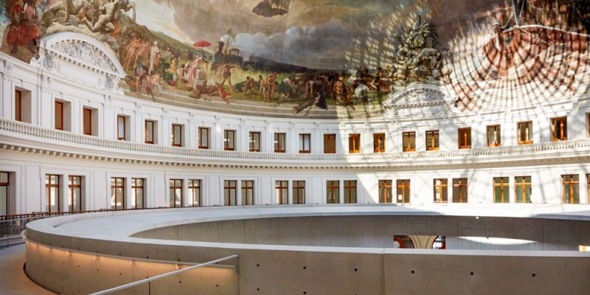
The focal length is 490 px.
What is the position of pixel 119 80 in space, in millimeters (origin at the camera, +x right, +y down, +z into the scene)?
(-12241, -4664, 34062)

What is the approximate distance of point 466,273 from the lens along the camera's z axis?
780 centimetres

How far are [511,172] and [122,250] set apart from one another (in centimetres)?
3472

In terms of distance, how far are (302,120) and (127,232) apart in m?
29.6

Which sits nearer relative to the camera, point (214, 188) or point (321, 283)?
point (321, 283)

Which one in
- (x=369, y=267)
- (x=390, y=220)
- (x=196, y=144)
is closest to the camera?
(x=369, y=267)

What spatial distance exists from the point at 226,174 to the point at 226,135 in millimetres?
3551

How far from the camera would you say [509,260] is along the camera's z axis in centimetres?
768

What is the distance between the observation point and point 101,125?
3269 centimetres

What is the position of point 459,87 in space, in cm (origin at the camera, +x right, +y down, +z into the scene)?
(1384, -505, 4094)

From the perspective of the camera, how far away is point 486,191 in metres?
38.9

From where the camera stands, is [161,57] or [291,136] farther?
[291,136]

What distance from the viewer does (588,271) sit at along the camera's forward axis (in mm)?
7414

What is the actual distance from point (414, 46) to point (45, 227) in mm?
35820

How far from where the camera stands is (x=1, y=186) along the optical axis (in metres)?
25.0

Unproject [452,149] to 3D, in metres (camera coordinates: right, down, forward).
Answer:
(13.27, 0.16, 41.06)

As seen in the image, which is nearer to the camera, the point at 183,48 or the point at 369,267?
the point at 369,267

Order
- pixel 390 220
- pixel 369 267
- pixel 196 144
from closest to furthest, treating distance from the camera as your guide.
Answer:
pixel 369 267
pixel 390 220
pixel 196 144

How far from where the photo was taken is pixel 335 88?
44562 mm

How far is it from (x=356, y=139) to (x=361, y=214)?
13.8 m

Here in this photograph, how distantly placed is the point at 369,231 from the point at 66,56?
22.1 metres

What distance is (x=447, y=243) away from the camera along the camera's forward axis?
106 ft

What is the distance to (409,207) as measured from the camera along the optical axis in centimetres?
3566
